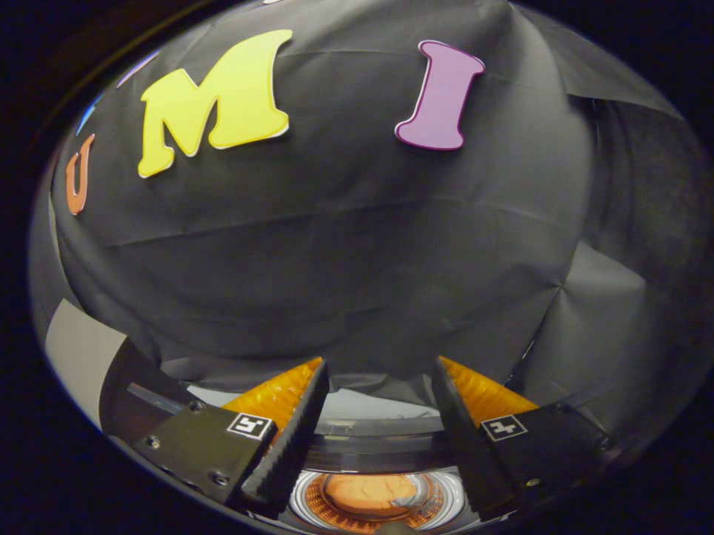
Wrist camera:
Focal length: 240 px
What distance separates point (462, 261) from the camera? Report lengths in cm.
48.9 cm.

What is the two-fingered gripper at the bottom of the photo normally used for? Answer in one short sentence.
It is used for grasping and holding objects.

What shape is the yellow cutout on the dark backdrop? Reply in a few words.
The letter M

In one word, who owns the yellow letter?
Unknown

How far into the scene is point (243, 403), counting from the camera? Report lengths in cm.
8.6 cm.

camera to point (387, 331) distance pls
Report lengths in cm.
65.7 cm.

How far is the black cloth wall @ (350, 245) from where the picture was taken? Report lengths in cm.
48.0 cm.

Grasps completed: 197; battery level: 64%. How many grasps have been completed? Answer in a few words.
197 grasps

